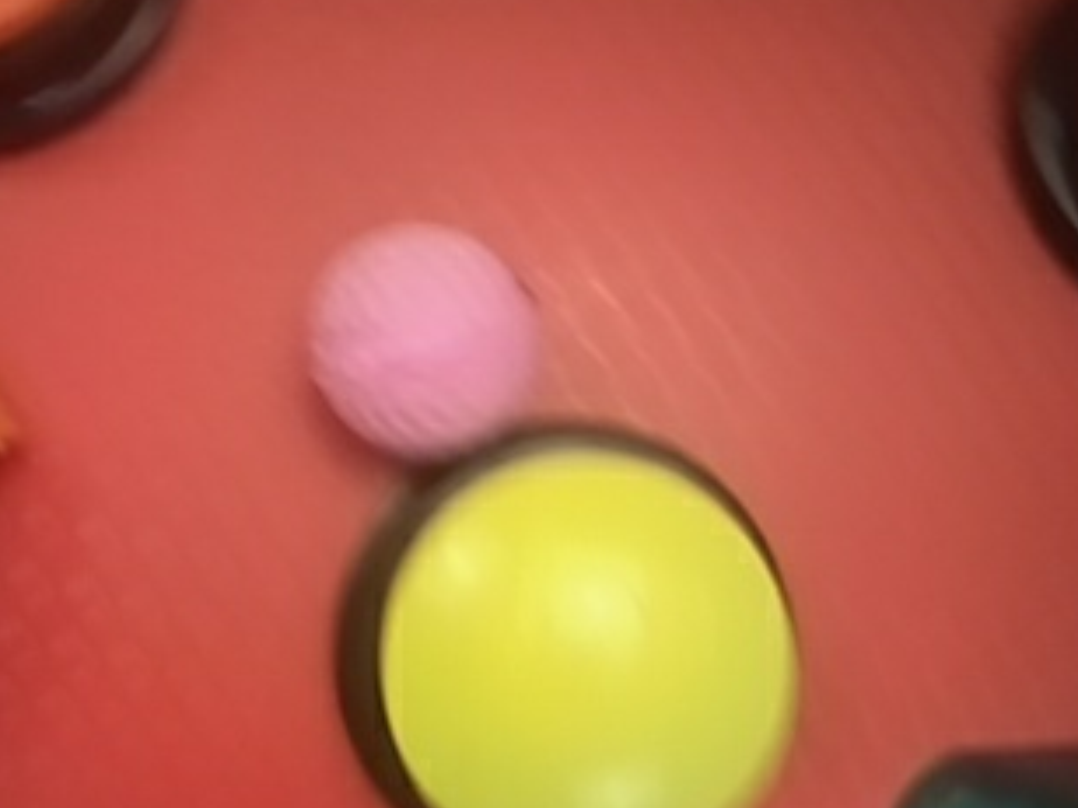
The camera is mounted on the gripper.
Input: How far should the jaws open to grab the ball (cm)?
Output: 4.3
